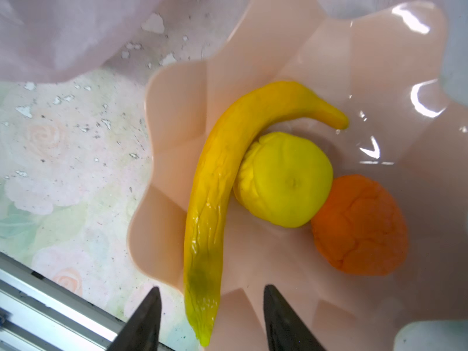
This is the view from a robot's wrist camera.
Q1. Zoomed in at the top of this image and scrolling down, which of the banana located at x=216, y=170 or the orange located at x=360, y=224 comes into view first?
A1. the banana

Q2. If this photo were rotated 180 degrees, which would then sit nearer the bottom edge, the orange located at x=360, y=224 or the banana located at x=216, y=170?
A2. the banana

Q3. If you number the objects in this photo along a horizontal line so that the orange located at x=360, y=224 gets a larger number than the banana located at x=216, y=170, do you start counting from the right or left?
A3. left

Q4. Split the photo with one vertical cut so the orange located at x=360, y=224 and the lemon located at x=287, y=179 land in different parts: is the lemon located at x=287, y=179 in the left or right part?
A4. left

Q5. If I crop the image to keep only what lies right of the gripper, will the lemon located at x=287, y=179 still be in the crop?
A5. yes

